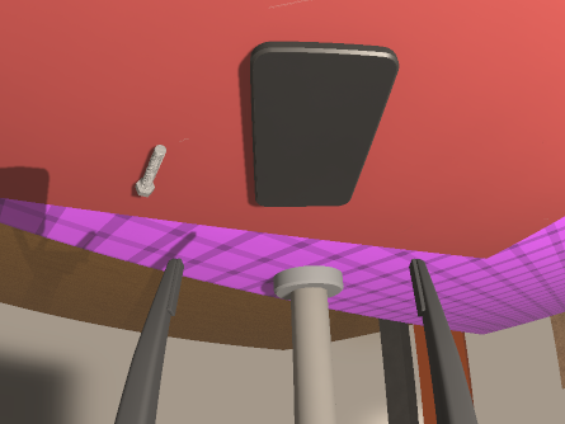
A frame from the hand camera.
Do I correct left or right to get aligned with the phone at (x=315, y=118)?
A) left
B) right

B

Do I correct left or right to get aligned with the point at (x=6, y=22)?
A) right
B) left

B

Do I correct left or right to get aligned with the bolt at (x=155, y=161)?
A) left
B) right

A

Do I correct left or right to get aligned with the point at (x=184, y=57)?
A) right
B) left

B

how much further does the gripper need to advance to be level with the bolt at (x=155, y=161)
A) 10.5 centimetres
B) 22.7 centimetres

A

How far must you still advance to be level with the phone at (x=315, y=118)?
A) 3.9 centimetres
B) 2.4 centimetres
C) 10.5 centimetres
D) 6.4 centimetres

C

